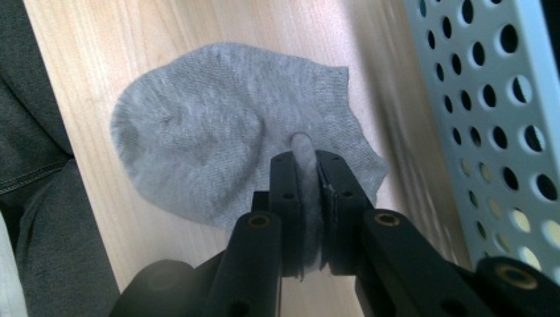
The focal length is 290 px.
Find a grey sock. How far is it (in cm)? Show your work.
Position in the image: (210, 115)
Opposite edges: (119, 154), (350, 113)
Span in the image = √((350 − 119)² + (154 − 113)²) = 235 px
Real span ≈ 13.0 cm
Depth = focal length × real span / span in the image = 290 × 13.0 / 235 = 16.0 cm
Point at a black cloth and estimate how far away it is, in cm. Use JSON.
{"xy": [69, 284], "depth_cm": 26.0}
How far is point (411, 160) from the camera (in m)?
0.155
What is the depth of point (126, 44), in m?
0.164
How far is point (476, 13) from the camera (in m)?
0.092
